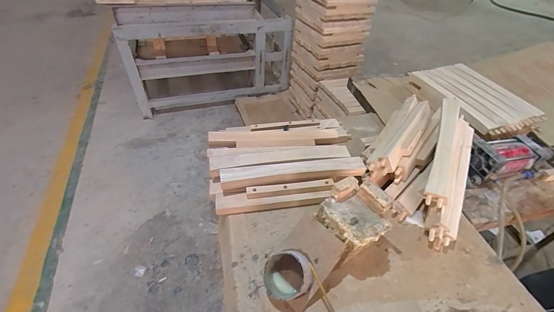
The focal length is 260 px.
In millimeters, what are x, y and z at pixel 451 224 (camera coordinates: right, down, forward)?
(407, 159, 613)

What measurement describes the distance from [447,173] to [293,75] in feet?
6.062

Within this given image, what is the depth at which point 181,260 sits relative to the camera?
1.423 m

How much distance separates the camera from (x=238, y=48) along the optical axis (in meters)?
2.431

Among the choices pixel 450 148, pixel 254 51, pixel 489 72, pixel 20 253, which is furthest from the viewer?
pixel 254 51

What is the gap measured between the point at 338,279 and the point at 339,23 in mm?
1701

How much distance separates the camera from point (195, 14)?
6.275 ft

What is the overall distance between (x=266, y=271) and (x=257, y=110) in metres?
1.910

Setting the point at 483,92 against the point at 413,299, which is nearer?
the point at 413,299

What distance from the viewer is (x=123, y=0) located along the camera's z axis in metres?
1.817

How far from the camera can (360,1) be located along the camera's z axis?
174.4 centimetres

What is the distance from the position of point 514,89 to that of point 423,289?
114.2cm

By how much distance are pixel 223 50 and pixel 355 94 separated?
1.707m

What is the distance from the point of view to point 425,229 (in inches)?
25.69

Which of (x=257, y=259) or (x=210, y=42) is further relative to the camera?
(x=210, y=42)

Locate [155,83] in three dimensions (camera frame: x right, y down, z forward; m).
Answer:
(-1.030, -0.618, 2.242)

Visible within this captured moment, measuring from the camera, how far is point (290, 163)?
697mm

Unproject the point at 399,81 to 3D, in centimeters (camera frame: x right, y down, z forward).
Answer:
(54.1, -32.9, 117.0)

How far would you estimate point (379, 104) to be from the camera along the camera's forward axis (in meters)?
1.083

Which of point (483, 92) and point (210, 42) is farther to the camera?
point (210, 42)

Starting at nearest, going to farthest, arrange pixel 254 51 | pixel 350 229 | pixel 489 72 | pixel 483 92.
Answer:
pixel 350 229
pixel 483 92
pixel 489 72
pixel 254 51

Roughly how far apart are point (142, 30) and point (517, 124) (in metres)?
2.209

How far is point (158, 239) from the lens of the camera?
1506mm
